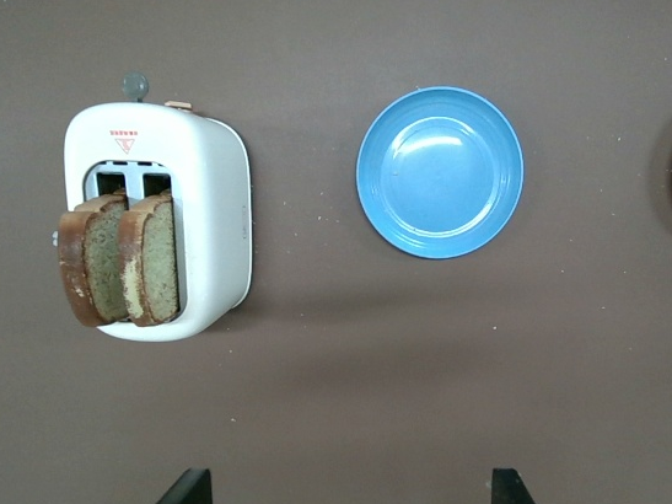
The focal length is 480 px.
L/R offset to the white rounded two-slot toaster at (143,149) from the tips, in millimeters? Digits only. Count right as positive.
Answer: -204
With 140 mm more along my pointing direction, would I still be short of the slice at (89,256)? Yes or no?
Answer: Yes
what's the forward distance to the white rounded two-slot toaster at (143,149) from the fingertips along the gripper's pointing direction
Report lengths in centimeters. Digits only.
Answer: 27.2
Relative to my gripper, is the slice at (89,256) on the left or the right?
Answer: left
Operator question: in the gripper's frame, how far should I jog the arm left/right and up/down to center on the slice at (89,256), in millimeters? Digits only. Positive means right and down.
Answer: (-225, -77)
